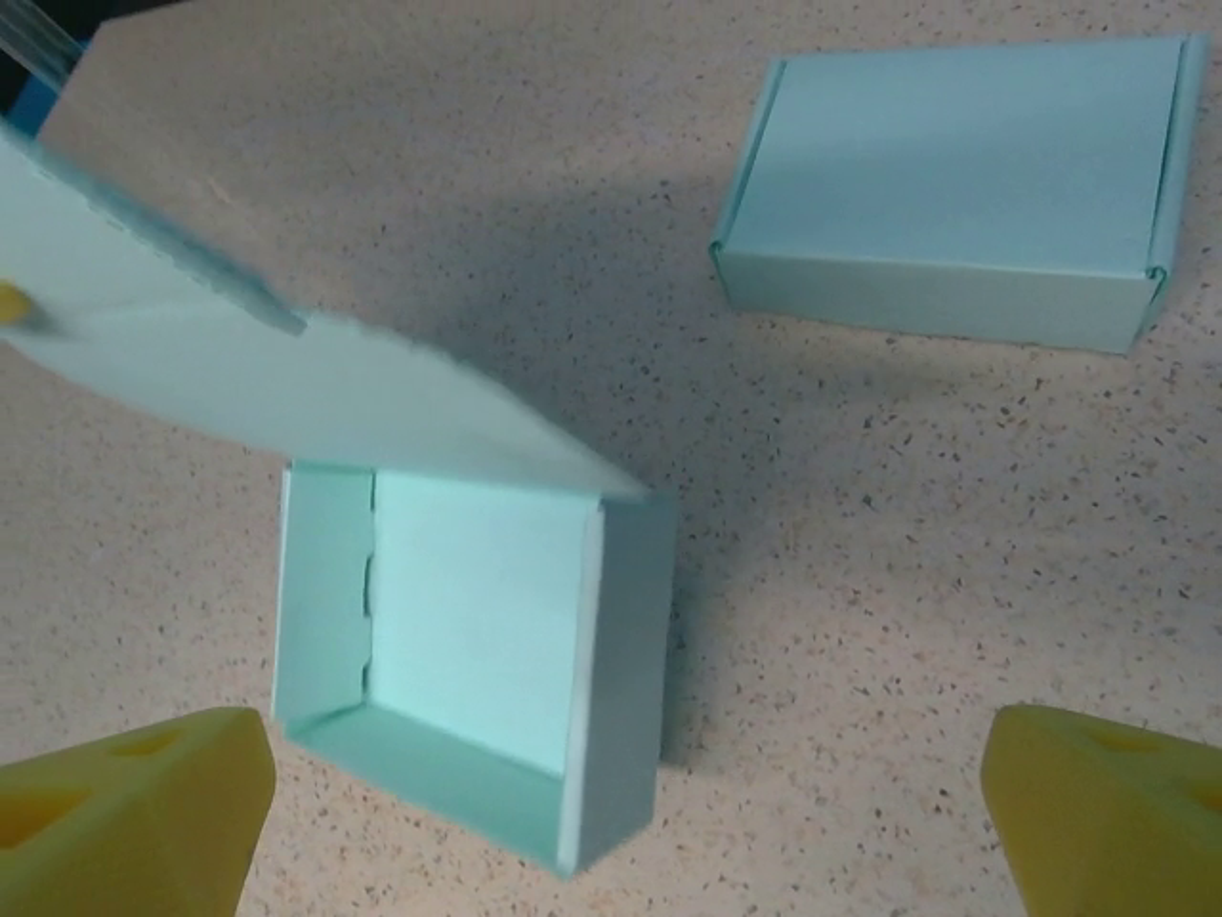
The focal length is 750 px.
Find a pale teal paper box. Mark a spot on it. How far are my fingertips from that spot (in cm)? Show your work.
Where the fingertips would meet: at (624, 744), depth ≈ 9.3 cm
Pale teal paper box: at (961, 191), depth ≈ 26.3 cm
Ahead = object depth − fingertip depth = 26.3 − 9.3 = 17.0 cm
Right of the fingertips ≈ 12.2 cm
Down from the fingertips ≈ -13.2 cm
Total distance = √(ahead² + right² + down²) = √(17.0² + 12.2² + (-13.2)²) = 24.7 cm
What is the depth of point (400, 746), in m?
0.279
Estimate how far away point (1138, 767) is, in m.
0.072
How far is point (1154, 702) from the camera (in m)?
0.223
